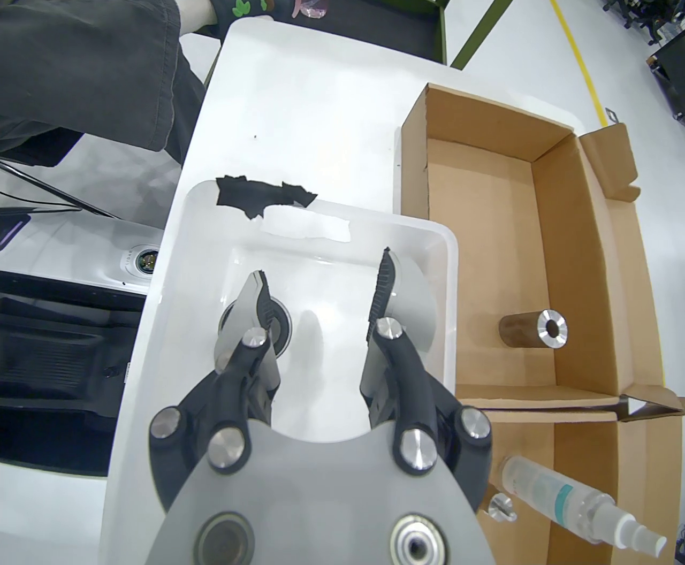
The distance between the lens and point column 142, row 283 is 44.0 cm.
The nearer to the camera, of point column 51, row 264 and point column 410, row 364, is point column 410, row 364.
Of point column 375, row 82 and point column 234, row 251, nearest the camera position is point column 234, row 251.
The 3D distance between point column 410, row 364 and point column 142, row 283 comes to 51.1 cm.
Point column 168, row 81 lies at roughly 36.5 cm from the camera.
